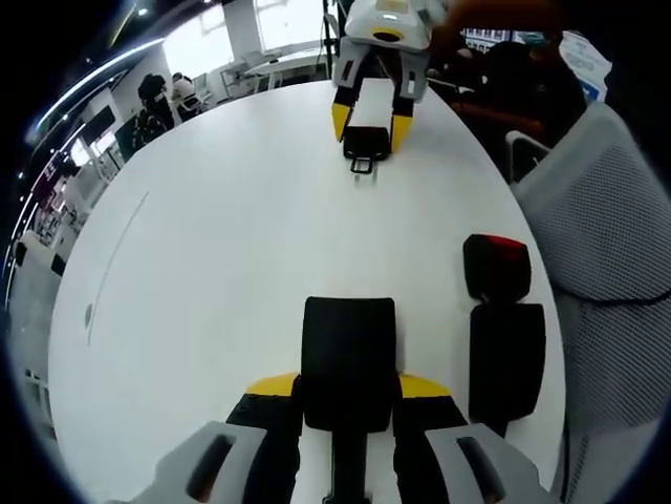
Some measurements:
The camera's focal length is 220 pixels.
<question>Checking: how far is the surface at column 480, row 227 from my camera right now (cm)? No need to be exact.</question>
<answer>I'd say 17 centimeters.</answer>
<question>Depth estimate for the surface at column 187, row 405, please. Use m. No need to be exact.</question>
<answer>I'd say 0.11 meters.</answer>
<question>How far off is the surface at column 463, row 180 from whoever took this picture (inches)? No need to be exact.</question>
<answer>Close to 8 inches.</answer>
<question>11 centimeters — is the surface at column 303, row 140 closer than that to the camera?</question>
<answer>No</answer>
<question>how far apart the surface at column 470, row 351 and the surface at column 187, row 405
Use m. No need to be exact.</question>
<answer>That's roughly 0.21 meters.</answer>
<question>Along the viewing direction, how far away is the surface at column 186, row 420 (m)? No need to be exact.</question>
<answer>It's about 0.11 meters away.</answer>
